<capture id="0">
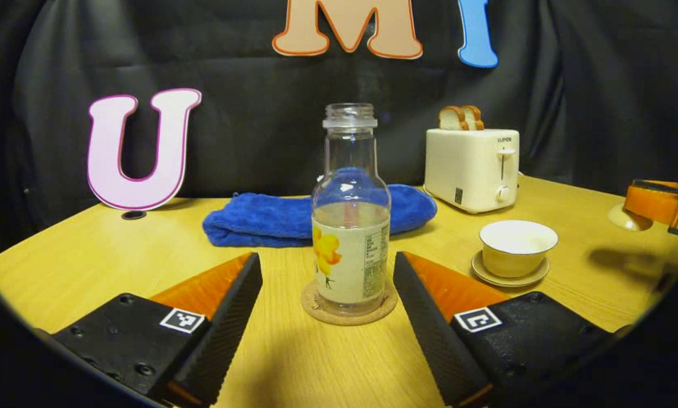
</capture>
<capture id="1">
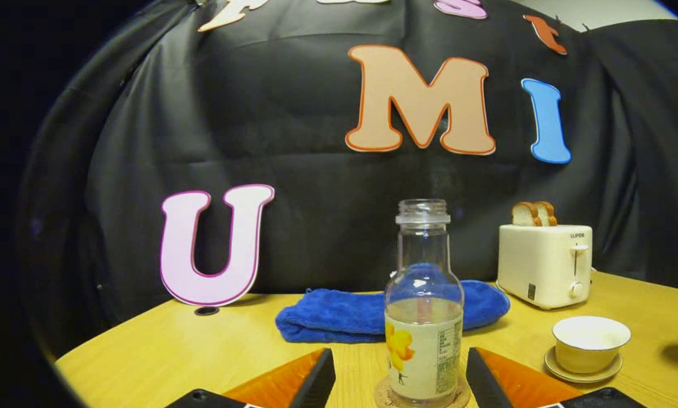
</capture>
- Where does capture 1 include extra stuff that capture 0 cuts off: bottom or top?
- top
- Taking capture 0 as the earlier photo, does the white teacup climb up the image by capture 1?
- no
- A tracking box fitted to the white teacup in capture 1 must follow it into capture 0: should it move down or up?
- up
